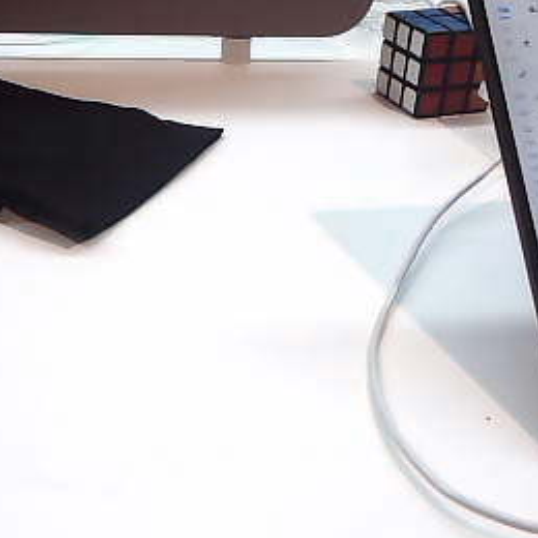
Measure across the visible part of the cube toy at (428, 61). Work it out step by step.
True span ≈ 7.1 cm
Edge pixels: (425, 9), (432, 114)
Span in the image = √((432 − 425)² + (114 − 9)²) = 105 px
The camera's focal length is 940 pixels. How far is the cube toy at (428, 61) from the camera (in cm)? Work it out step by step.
Depth = focal length × true span / span in the image = 940 × 7.1 / 105 = 63.6 cm
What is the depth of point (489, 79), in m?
0.37
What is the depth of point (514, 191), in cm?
36.3
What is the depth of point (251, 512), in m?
0.32
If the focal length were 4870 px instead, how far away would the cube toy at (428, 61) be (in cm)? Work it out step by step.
Depth = focal length × true span / span in the image = 4870 × 7.1 / 105 = 329.3 cm
